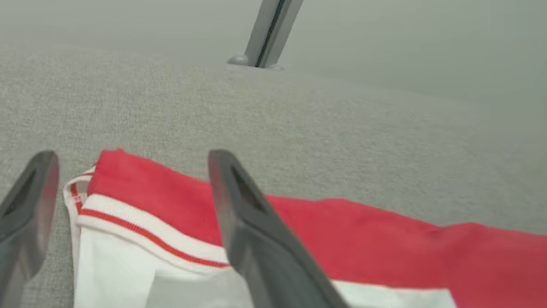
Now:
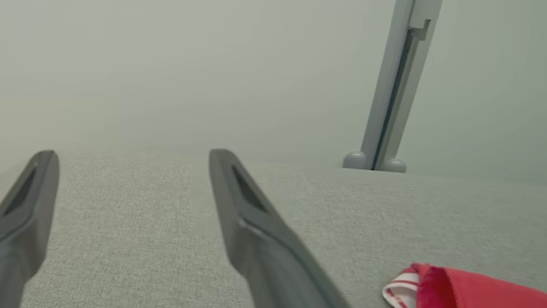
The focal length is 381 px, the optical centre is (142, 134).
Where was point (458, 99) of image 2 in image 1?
[347, 2]
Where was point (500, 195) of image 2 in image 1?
[381, 96]
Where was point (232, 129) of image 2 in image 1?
[112, 20]
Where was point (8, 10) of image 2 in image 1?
out of view
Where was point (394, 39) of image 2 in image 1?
out of view
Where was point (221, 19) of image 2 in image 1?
out of view
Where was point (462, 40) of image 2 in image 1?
out of view
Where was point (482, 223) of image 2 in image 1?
[366, 124]
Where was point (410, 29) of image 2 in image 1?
out of view
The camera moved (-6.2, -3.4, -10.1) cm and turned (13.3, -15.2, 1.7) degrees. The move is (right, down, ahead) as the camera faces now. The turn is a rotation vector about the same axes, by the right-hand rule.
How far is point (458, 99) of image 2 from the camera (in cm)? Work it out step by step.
Same point in image 1: (347, 2)
Lens distortion: too large to triangulate
Depth ≈ 66.6 cm
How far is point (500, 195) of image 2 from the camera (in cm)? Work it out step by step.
Same point in image 1: (381, 96)
Lens distortion: too large to triangulate
Depth ≈ 40.1 cm
